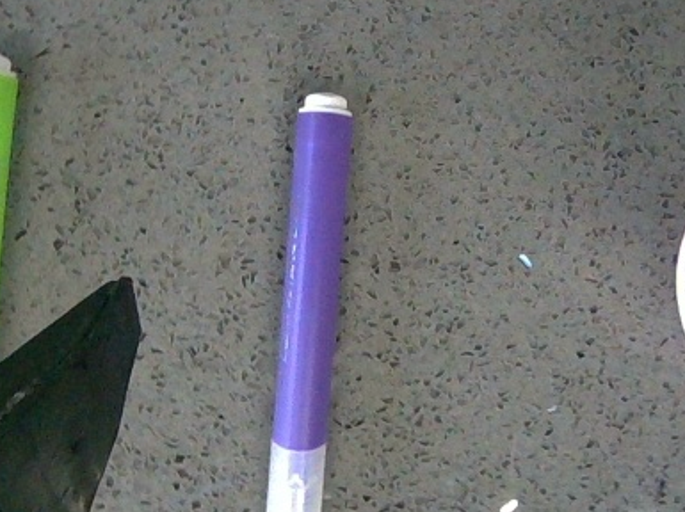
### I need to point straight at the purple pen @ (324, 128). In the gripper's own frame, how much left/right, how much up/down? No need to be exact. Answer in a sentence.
The gripper should go 16 millimetres to the left and 23 millimetres down.

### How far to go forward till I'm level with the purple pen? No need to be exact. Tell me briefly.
Looks like 101 millimetres.

